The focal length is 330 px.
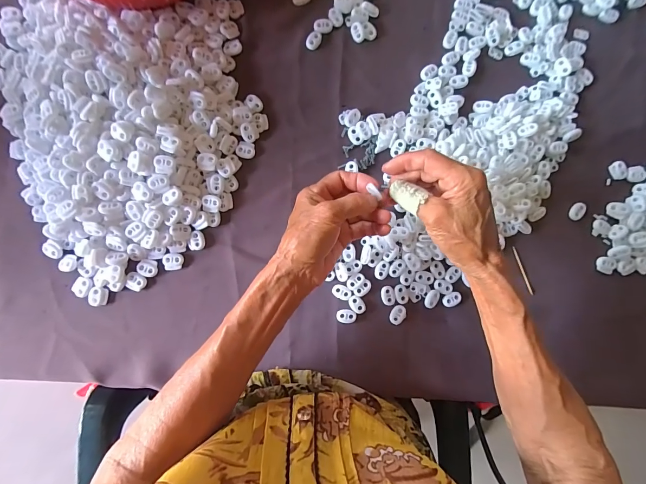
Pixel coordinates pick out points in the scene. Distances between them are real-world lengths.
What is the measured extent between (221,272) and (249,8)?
314 mm

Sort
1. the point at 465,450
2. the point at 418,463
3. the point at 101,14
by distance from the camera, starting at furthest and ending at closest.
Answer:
1. the point at 465,450
2. the point at 101,14
3. the point at 418,463

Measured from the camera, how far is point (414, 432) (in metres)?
0.371

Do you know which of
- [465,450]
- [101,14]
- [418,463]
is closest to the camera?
[418,463]

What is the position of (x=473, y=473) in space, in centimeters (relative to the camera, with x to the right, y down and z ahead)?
(31.9, 49.0, 68.9)

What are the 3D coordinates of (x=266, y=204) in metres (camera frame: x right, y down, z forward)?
(-0.066, -0.044, 0.382)

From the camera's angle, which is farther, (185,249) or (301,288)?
(185,249)

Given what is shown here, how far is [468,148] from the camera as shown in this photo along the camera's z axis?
380 millimetres

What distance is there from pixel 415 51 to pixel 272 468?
1.503 feet

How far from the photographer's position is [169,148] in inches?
13.76

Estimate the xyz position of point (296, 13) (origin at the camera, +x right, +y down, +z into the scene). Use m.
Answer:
(-0.032, -0.276, 0.392)

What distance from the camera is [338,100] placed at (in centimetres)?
39.2

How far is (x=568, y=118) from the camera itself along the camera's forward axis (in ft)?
1.290

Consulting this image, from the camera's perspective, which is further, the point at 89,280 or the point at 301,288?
the point at 89,280

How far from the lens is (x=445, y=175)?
261 mm

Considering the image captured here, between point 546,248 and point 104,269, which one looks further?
point 546,248

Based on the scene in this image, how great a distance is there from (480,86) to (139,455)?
1.659ft

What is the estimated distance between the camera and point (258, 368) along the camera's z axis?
0.364 m

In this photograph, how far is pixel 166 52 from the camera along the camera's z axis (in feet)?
1.163

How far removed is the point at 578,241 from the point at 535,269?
6.4 centimetres

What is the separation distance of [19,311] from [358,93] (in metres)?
0.462

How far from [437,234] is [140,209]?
0.303 metres

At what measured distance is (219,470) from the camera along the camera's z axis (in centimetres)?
24.1
